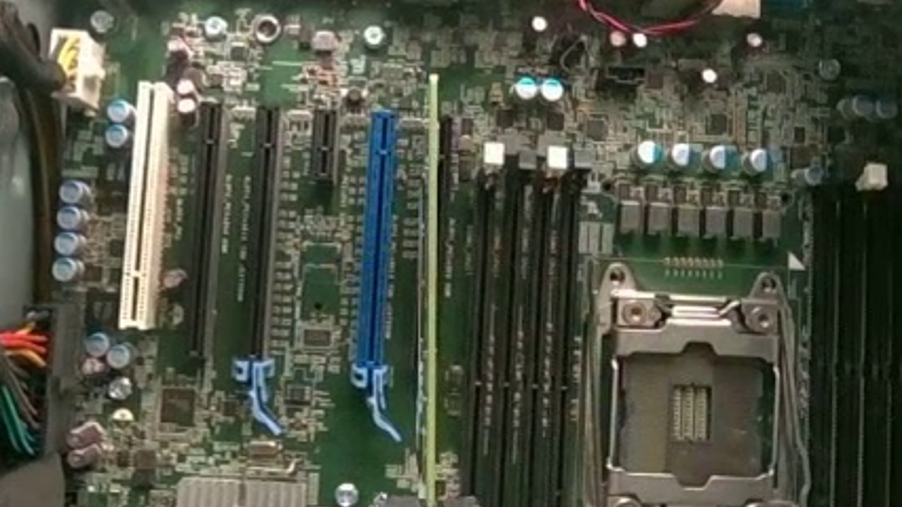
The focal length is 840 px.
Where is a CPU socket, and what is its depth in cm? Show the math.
Position in the image: (693, 393)
Edge pixels: (585, 410), (796, 415)
Span in the image = √((796 - 585)² + (415 - 410)²) = 211 px
Actual span ≈ 7.8 cm
Depth = focal length · actual span / span in the image = 840 · 7.8 / 211 = 31.1 cm
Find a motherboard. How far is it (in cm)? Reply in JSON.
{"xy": [505, 254], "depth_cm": 30.3}
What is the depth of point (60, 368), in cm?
27.9
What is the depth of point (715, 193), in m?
0.306
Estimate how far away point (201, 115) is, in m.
0.296
